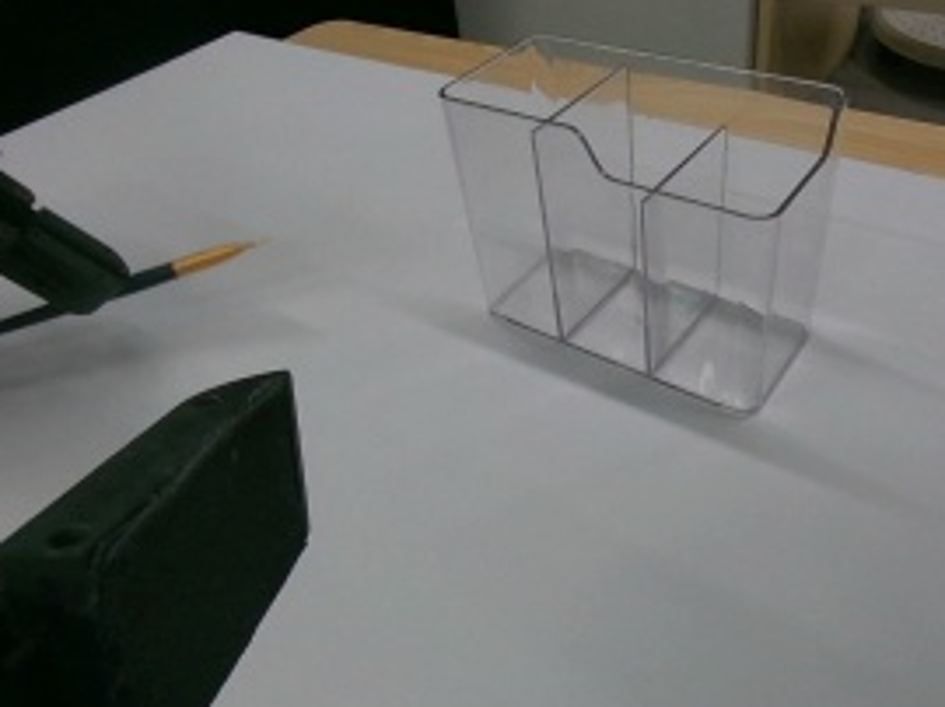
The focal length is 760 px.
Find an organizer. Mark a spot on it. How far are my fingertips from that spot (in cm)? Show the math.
Where the fingertips would meet: at (636, 397), depth ≈ 11.2 cm
Organizer: at (645, 162), depth ≈ 29.6 cm
Ahead = object depth − fingertip depth = 29.6 − 11.2 = 18.4 cm
Right of the fingertips ≈ 1.8 cm
Down from the fingertips ≈ -8.0 cm
Straight-line distance = √(ahead² + right² + down²) = √(18.4² + 1.8² + (-8.0)²) = 20.1 cm
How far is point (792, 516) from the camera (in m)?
0.24
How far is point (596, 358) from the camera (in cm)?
30.6
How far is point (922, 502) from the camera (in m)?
0.24
